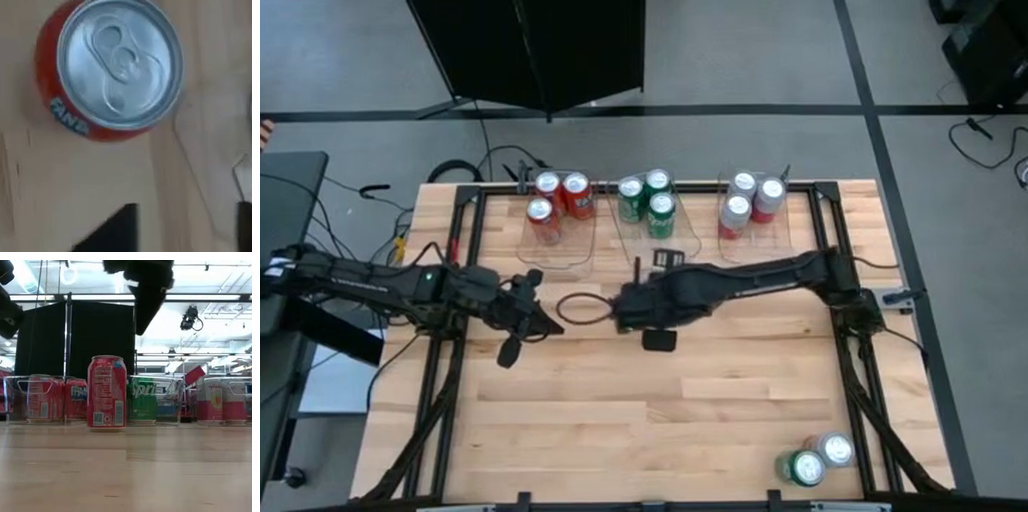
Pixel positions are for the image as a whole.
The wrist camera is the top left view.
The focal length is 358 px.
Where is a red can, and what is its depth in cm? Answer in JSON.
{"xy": [109, 66], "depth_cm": 14.0}
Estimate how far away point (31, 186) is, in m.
0.250
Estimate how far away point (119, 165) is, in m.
0.275
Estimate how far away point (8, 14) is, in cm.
23.6
